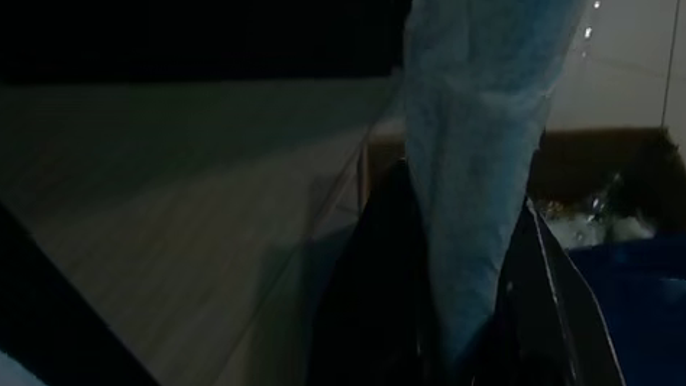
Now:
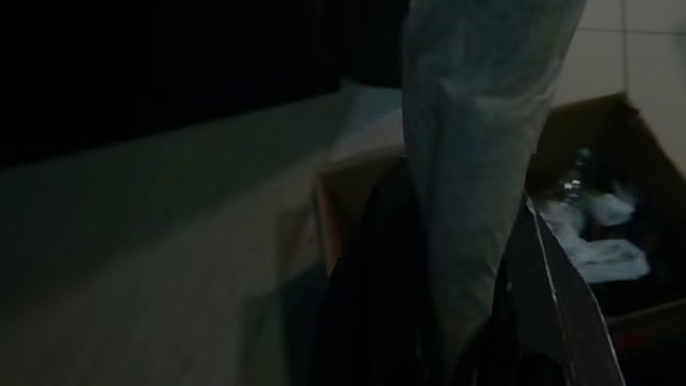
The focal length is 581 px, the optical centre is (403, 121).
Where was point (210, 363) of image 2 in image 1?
[227, 299]
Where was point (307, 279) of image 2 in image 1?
[330, 242]
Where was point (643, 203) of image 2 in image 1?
[661, 233]
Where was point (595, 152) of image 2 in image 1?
[626, 178]
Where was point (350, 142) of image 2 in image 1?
[392, 125]
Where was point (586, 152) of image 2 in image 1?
[617, 177]
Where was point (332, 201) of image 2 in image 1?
[373, 172]
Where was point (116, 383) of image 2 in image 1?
[136, 299]
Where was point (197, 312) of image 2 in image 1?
[222, 251]
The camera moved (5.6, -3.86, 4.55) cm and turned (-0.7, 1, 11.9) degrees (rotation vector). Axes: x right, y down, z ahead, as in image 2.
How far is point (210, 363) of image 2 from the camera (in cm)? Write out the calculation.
Same point in image 1: (227, 299)
Lens distortion: small
Without the rotation = (227, 299) rotated by (0.7, -1, -11.9) degrees = (257, 326)
Parallax in x = 257 - 210 = 47 px
Pixels from centre = 257 - 403 = -146 px
Depth = (focal length · move right - pixels from centre · move ahead) / parallax = (581 · 5.6 - (-146) · 4.55) / 47 = (3253.6 - (-664.3)) / 47 = 3917.9 / 47 = 83.4 cm
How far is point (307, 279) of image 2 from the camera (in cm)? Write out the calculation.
Same point in image 1: (330, 242)
Lens distortion: small
Without the rotation = (330, 242) rotated by (0.7, -1, -11.9) degrees = (346, 248)
Parallax in x = 346 - 307 = 39 px
Pixels from centre = 346 - 403 = -57 px
Depth = (focal length · move right - pixels from centre · move ahead) / parallax = (581 · 5.6 - (-57) · 4.55) / 39 = (3253.6 - (-259.35)) / 39 = 3512.95 / 39 = 90.1 cm
